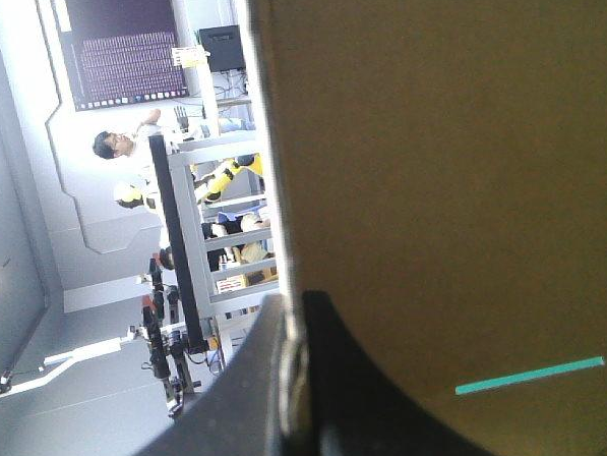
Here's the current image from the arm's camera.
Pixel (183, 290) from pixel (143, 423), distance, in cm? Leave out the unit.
207
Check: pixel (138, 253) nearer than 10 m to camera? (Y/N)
Y
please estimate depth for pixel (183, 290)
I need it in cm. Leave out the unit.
190
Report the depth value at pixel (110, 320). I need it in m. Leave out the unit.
4.71
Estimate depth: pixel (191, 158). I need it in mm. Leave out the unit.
1798
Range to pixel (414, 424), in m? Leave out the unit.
0.07
